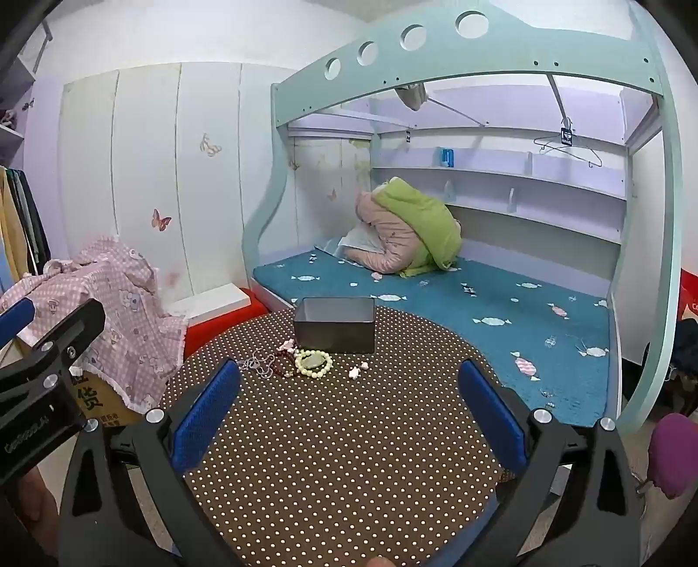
range the spot at (440, 441) to the jewelry at (304, 363) (feet): 0.8
the jewelry at (304, 363) depth (from camera) (feet): 1.5
lens-to-spot at (231, 424) distance (feet): 1.0
sensor-to-spot at (440, 441) distance (feet): 0.9
estimated depth of the spot at (409, 146) (feet): 6.0
spatial distance the spot at (235, 264) to the spot at (514, 281) (feet): 5.7
the spot at (235, 264) depth (from camera) (feet): 5.3
dist the spot at (293, 210) to the spot at (310, 146) (feet): 1.6
